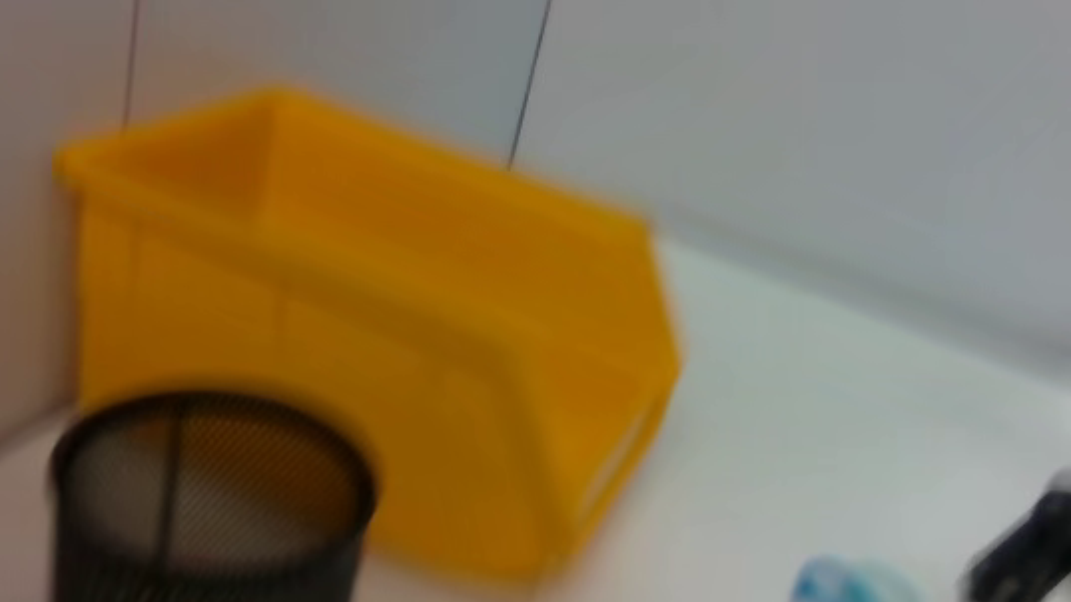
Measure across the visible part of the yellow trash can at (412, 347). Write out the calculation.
Actual size ≈ 23.6 cm
Opposite edges: (81, 223), (651, 437)
Size in pixels = √((651 − 81)² + (437 − 223)²) = 609 px
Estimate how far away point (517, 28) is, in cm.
78.0
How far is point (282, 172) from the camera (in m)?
0.55
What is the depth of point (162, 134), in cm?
46.6
